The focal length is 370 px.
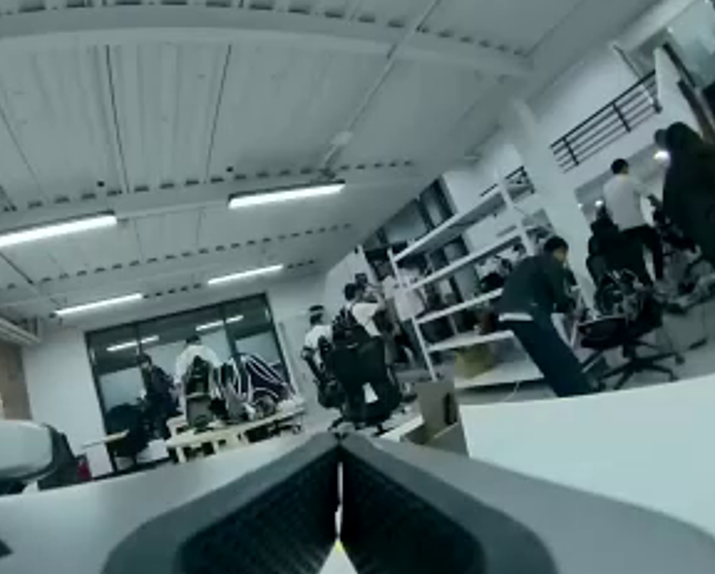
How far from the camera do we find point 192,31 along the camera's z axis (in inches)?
60.31

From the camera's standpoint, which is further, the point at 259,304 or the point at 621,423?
the point at 259,304

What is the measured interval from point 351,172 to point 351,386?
2.361 meters

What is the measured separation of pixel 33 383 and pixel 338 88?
6.084 meters

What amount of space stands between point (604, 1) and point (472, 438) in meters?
3.402

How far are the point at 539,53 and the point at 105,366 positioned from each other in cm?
669.8

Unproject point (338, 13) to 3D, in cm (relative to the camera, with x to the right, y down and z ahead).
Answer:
(-10.1, -167.2, 195.4)

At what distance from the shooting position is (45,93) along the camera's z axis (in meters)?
1.682

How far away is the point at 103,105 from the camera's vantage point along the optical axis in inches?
78.52

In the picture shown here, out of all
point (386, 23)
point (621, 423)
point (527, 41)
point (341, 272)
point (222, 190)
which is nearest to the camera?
point (621, 423)

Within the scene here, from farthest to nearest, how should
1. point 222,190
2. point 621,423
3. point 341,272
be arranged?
1. point 341,272
2. point 222,190
3. point 621,423

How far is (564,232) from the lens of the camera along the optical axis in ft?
10.039

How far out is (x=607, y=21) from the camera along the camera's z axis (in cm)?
225.6

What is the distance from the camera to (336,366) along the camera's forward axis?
3.088m

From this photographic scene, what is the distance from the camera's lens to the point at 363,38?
2011mm

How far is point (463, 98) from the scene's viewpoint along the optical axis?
3.354 meters

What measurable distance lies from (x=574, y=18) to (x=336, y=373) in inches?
141.67

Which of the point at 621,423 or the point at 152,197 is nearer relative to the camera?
the point at 621,423

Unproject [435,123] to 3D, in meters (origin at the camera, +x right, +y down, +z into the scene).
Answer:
(0.839, -1.717, 3.687)

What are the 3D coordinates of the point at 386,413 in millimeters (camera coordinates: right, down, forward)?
(236, 1035, 2998)

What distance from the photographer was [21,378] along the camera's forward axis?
454.7cm

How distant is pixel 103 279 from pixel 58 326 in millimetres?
1579
